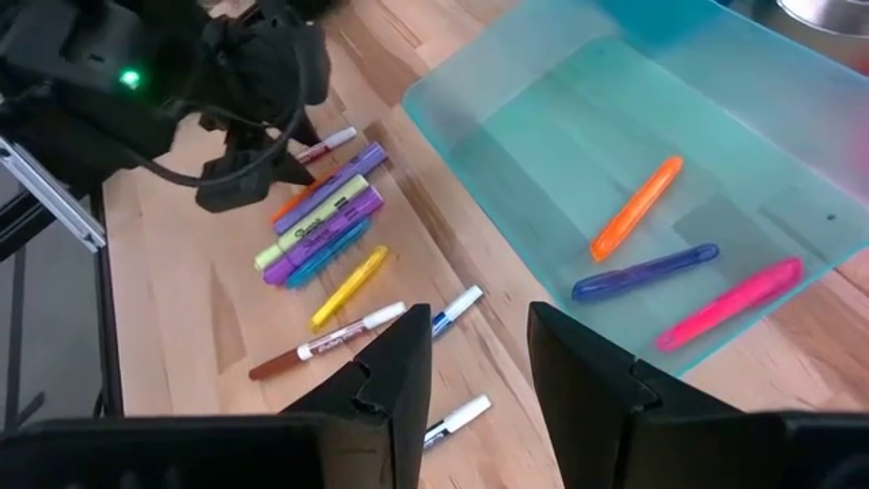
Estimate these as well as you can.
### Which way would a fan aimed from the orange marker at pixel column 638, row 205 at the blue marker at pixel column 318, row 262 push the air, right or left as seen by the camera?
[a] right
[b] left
b

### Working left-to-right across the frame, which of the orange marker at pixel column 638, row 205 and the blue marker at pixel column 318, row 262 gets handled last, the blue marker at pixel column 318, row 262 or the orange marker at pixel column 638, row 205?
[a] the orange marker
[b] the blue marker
a

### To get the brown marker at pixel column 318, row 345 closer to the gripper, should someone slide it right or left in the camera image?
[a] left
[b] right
b

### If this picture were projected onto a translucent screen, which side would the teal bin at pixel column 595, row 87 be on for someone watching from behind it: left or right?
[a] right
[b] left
b

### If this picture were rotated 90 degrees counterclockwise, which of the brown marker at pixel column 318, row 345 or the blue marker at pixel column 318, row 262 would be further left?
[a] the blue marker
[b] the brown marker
a

